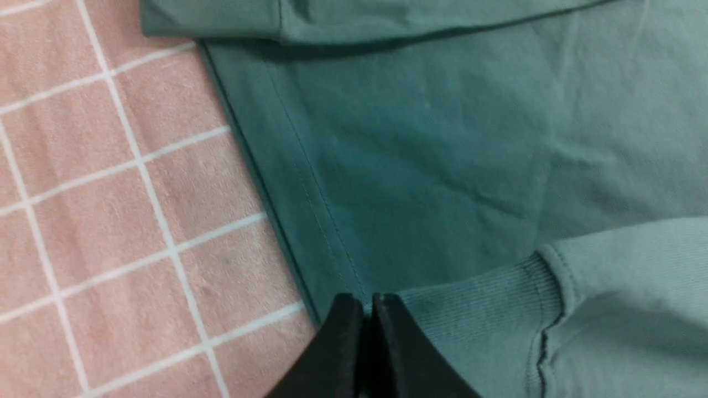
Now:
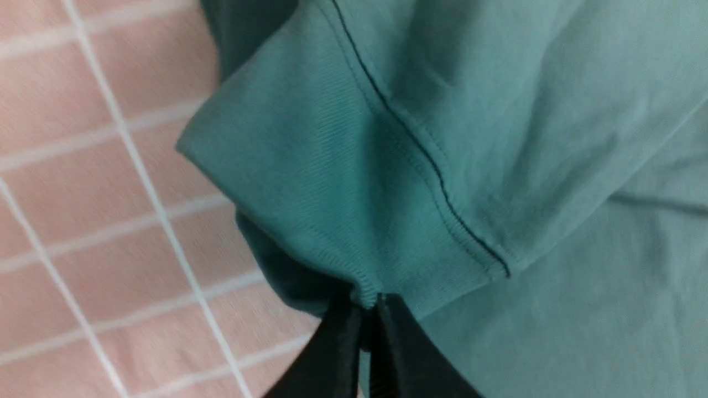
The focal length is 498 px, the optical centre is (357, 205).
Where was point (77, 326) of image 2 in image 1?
out of view
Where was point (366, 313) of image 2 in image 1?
on the gripper
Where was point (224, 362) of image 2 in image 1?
out of view
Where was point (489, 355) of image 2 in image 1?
out of view
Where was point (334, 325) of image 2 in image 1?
on the gripper
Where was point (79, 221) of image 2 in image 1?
out of view
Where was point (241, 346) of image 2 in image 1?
out of view
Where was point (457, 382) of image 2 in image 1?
on the gripper
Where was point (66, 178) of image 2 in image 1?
out of view
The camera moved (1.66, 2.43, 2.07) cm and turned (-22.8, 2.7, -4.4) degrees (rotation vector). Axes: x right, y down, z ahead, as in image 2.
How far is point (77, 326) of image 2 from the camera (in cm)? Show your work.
In image 1: out of view, so can't triangulate
Depth ~ 20.9 cm
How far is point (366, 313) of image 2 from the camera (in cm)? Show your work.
In image 1: it moves with the camera, so can't triangulate
Depth ~ 10.7 cm
